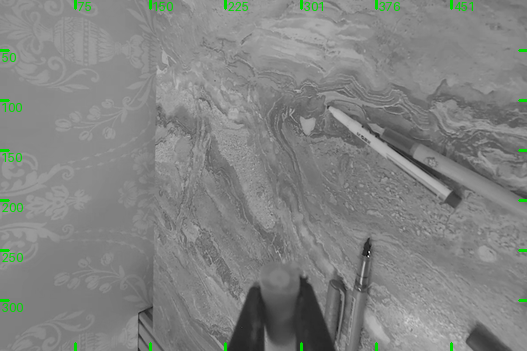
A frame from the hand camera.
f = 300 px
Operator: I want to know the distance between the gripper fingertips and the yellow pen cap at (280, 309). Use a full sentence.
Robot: The distance from the fingertips to the yellow pen cap at (280, 309) is 0.011 meters.
